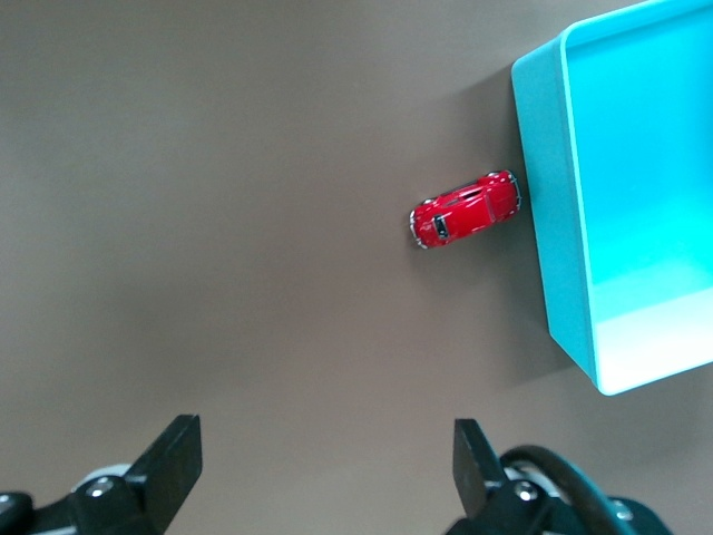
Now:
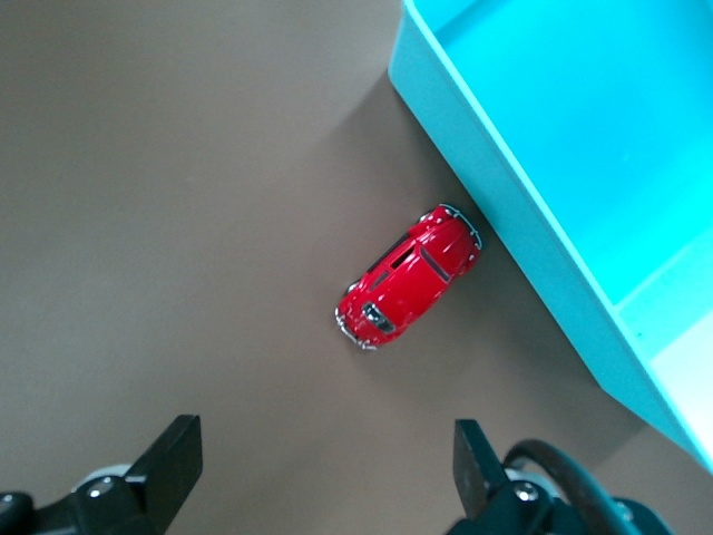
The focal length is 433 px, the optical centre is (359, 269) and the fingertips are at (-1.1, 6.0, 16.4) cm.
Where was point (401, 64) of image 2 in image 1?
[527, 64]
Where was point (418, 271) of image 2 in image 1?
[478, 207]
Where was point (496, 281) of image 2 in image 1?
[516, 235]
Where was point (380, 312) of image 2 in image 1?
[444, 223]
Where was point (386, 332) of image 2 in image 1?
[440, 238]
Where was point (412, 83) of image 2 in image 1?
[527, 80]
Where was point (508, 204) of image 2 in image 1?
[554, 190]
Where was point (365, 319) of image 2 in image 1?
[432, 224]
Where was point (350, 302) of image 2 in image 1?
[424, 210]
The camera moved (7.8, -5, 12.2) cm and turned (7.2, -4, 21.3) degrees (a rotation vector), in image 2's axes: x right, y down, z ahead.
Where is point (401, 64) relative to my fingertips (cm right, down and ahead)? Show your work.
Same point in image 1: (527, 64)
Lens distortion: small
Without the rotation = (527, 64) rotated by (-7.2, 4, -21.3) degrees = (477, 73)
Parallax in x = 477 - 401 = 76 px
Pixels from centre = 477 - 359 = 118 px
Depth = (focal length · move right - pixels from centre · move ahead) / parallax = (433 · 7.8 - 118 · 12.2) / 76 = (3377.4 - 1439.6) / 76 = 1937.8 / 76 = 25.5 cm
Right of the camera = (x - centre x) · depth / focal length = (401 - 359) · 25.5 / 433 = 2.5 cm
Down from the camera = (y - centre y) · depth / focal length = (64 - 269) · 25.5 / 433 = -12.1 cm
From the fingertips = (right, down, depth) - fingertips = (2.5, -12.1, 25.5) - (-1.1, 6.0, 16.4) = (3.6, -18.1, 9.1) cm
Would the fingertips close on that exact spot? no
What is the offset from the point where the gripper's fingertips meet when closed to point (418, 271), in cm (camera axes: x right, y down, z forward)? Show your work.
Same point in image 1: (478, 207)
Lens distortion: small
Without the rotation = (478, 207) rotated by (-7.2, 4, -21.3) degrees = (487, 215)
Parallax in x = 487 - 418 = 69 px
Pixels from centre = 487 - 359 = 128 px
Depth = (focal length · move right - pixels from centre · move ahead) / parallax = (433 · 7.8 - 128 · 12.2) / 69 = (3377.4 - 1561.6) / 69 = 1815.8 / 69 = 26.3 cm
Right of the camera = (x - centre x) · depth / focal length = (418 - 359) · 26.3 / 433 = 3.6 cm
Down from the camera = (y - centre y) · depth / focal length = (271 - 269) · 26.3 / 433 = 0.1 cm
From the fingertips = (right, down, depth) - fingertips = (3.6, 0.1, 26.3) - (-1.1, 6.0, 16.4) = (4.7, -5.9, 9.9) cm
Would the fingertips close on that exact spot? no
